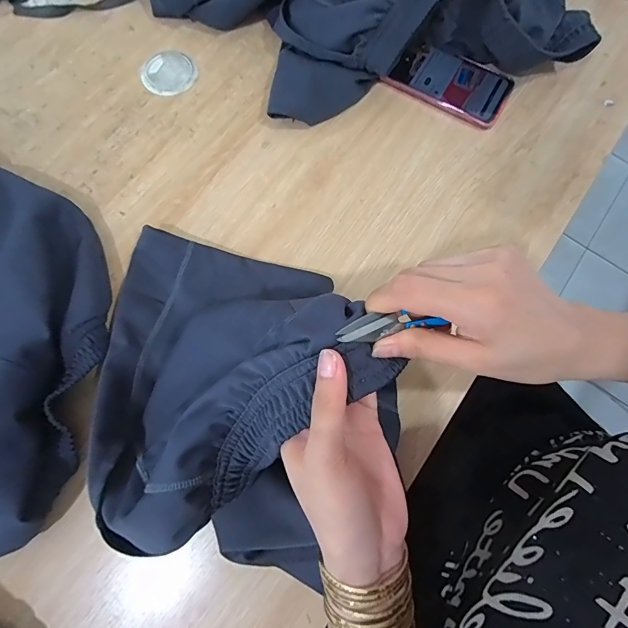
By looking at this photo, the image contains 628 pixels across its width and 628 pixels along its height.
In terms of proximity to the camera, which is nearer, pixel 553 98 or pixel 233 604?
pixel 233 604

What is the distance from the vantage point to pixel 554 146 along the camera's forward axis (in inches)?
17.04

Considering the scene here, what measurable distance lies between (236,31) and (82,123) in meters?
0.23

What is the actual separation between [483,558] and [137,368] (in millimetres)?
327

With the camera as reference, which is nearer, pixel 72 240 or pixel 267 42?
pixel 72 240

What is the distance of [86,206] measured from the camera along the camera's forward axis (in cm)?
42.8

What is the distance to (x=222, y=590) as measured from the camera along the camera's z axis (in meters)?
0.35

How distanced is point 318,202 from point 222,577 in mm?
375

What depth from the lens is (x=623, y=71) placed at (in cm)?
45.3

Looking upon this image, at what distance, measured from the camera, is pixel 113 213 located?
42.6 cm

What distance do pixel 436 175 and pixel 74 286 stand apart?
15.83 inches

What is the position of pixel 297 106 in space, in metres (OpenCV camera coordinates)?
(-0.018, -0.238, 0.423)

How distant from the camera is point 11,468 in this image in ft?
1.03

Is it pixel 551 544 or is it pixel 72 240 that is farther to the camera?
pixel 72 240

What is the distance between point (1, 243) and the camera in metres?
0.36

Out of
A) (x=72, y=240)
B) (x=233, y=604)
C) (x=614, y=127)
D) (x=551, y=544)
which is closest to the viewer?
(x=551, y=544)

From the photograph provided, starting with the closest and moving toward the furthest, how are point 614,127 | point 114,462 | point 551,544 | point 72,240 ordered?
1. point 551,544
2. point 114,462
3. point 72,240
4. point 614,127

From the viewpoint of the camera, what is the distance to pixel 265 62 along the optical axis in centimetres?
46.9

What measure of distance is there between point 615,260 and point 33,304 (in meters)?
1.53

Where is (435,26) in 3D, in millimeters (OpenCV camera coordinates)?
(143, -340, 424)

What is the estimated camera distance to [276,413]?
0.23 meters

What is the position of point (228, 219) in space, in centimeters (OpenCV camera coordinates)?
(-9.5, -10.7, 42.4)

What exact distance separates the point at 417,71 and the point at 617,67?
0.861 feet
